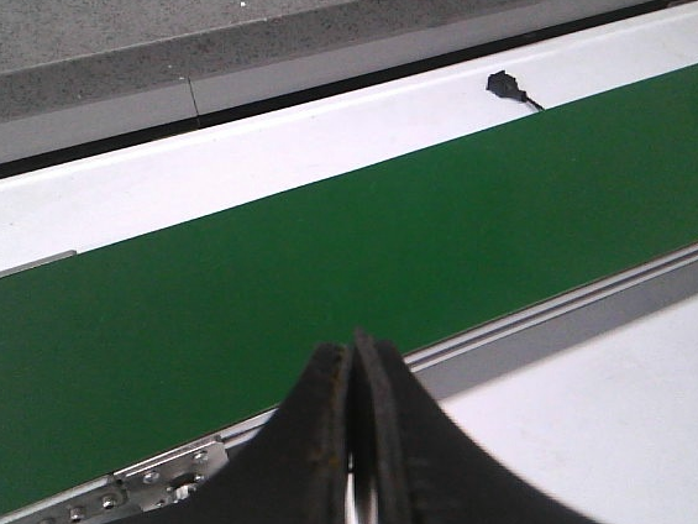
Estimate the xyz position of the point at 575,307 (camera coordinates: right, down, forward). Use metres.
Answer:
(0.135, 0.027, 0.364)

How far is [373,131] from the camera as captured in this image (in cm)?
55.7

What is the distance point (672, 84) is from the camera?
47.3 centimetres

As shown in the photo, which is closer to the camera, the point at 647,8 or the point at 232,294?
the point at 232,294

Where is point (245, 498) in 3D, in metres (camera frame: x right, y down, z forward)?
(-0.011, 0.026, 0.067)

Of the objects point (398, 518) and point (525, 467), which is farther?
point (525, 467)

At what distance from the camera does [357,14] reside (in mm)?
533

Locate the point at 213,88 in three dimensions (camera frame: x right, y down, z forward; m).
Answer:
(-0.124, -0.159, 0.551)

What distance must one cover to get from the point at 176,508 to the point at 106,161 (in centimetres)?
53.0

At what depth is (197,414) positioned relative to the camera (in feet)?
1.029

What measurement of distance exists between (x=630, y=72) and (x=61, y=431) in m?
0.584

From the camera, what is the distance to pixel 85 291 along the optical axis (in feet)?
1.199

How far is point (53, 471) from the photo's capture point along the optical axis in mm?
297

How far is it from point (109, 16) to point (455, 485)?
54.8 centimetres

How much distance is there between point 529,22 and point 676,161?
10.98 inches

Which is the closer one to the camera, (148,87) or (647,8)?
(148,87)

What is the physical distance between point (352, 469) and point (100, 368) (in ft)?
0.848

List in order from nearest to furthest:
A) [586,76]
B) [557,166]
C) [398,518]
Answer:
[398,518]
[557,166]
[586,76]

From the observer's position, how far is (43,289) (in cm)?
36.7

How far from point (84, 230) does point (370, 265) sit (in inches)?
10.11

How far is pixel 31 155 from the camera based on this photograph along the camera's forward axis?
537 millimetres

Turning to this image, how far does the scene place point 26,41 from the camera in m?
0.494

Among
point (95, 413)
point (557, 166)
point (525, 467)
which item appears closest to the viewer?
point (95, 413)
